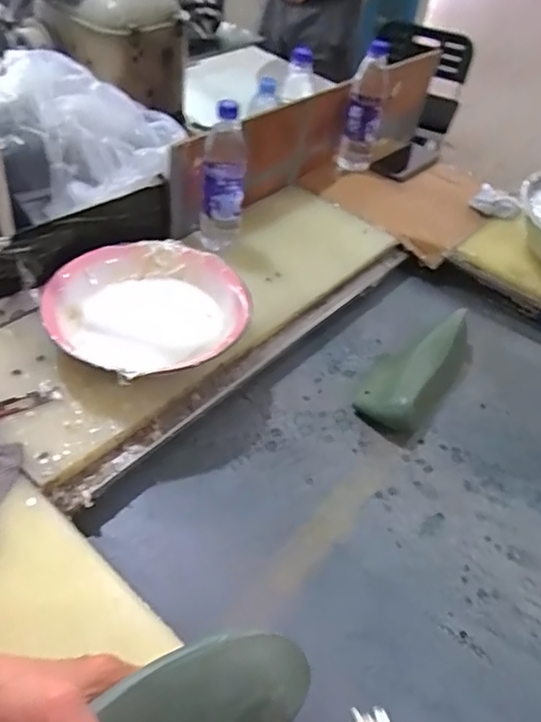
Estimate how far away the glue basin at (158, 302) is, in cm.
76.1
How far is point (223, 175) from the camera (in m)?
0.873
